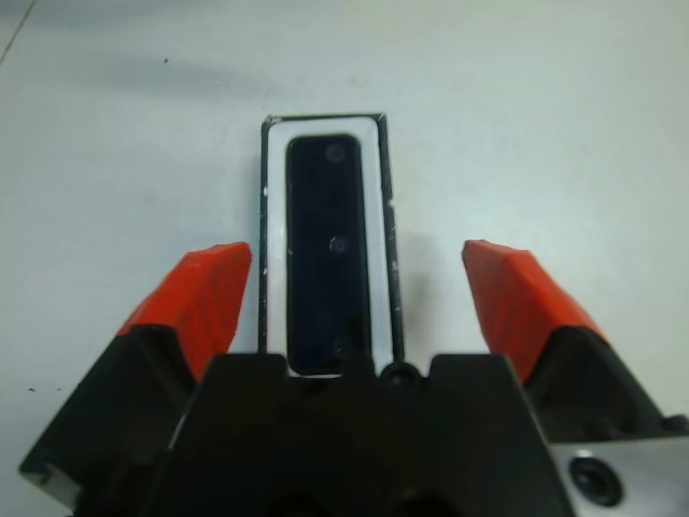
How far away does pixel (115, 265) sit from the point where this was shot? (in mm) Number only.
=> 131
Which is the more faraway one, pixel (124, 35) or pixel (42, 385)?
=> pixel (124, 35)
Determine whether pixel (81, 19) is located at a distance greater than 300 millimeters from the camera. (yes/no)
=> no
